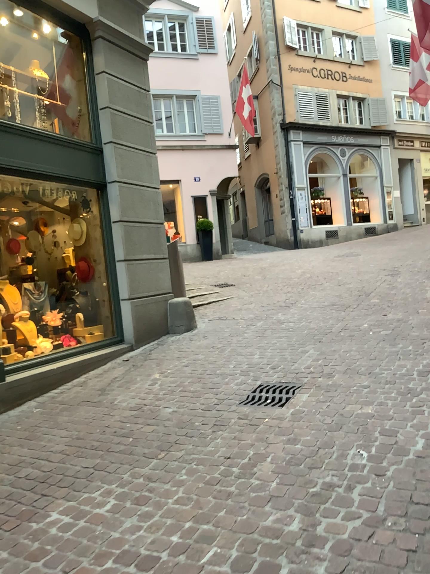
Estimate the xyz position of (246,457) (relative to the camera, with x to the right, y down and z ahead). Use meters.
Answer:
(0.18, 0.99, 2.69)

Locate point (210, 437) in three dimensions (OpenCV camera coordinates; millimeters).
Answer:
(-22, 992, 3039)

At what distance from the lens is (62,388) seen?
180 inches

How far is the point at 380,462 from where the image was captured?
2428 mm

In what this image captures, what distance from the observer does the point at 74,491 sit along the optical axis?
2611 mm

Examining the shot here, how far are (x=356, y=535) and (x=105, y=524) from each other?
1.15 meters

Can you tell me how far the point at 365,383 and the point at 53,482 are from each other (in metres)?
2.23

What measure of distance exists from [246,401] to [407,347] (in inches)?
65.1

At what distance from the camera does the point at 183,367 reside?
4.73m

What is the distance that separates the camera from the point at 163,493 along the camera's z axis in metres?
2.45

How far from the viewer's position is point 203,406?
3631mm

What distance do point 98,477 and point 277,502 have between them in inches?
42.8

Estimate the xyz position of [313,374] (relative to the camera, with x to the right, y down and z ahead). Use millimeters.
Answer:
(825, 776, 3971)

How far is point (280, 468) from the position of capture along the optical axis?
2510 mm

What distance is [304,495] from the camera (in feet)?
7.29

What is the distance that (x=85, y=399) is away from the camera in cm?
415
